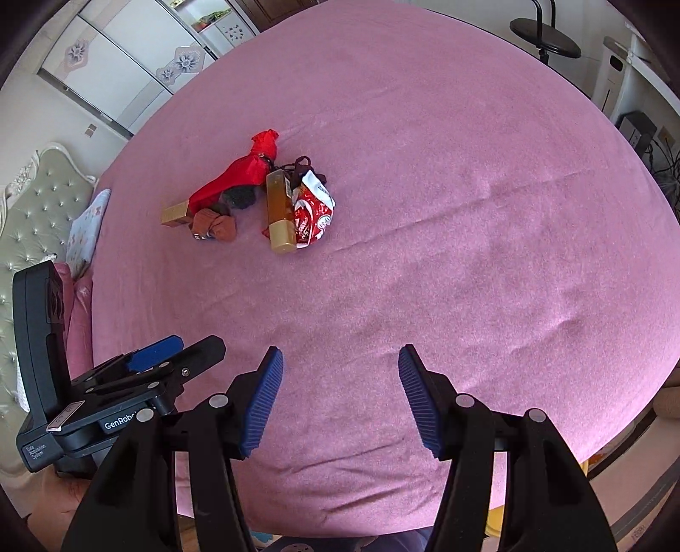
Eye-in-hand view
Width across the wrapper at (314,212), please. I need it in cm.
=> 5.5 centimetres.
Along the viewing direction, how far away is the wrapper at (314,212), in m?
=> 0.315 metres.
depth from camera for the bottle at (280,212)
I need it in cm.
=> 32.5 centimetres.
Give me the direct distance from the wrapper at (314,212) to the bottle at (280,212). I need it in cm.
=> 4.7 centimetres.
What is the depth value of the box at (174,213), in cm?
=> 46.8 centimetres.
